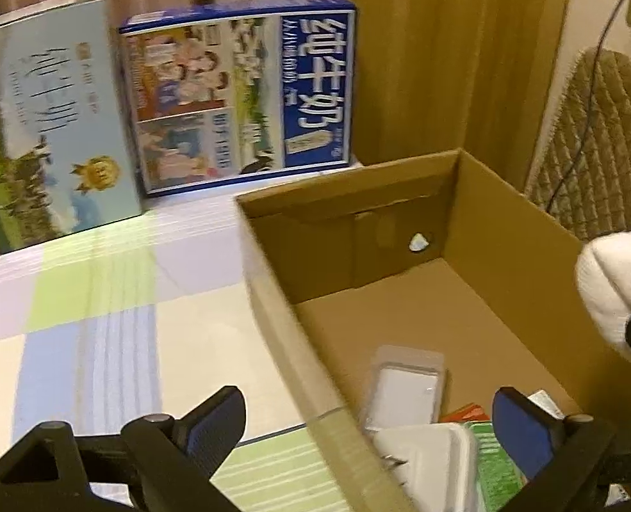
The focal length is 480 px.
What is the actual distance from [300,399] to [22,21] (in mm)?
441

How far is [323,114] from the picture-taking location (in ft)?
1.926

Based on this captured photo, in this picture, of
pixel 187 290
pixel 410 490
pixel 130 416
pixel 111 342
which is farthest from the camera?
pixel 187 290

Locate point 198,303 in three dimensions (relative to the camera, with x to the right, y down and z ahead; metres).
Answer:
(-0.112, 0.045, 0.450)

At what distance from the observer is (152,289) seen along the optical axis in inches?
18.31

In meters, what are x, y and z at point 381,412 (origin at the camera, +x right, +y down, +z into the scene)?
(0.049, 0.119, 0.349)

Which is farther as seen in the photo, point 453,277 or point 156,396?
point 453,277

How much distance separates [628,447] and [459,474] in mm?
176

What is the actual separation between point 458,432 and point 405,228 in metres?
0.230

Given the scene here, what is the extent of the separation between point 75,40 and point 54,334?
0.290 metres

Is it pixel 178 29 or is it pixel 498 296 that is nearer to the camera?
pixel 498 296

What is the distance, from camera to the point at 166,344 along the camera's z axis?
0.411 meters

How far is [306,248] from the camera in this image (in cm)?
40.8

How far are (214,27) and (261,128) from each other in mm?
142

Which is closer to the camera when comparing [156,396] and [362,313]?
[156,396]

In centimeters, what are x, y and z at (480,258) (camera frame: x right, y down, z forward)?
(15.4, 0.1, 43.2)

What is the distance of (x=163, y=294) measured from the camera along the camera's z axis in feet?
1.512

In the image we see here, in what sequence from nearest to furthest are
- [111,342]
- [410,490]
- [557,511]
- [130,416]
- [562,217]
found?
[557,511], [410,490], [130,416], [111,342], [562,217]

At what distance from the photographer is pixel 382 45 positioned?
0.658 meters

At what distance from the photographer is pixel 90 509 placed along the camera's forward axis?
0.060 meters

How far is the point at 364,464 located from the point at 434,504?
0.052m

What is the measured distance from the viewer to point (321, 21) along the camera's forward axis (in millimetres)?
511

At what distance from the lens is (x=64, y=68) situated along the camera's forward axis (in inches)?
16.50
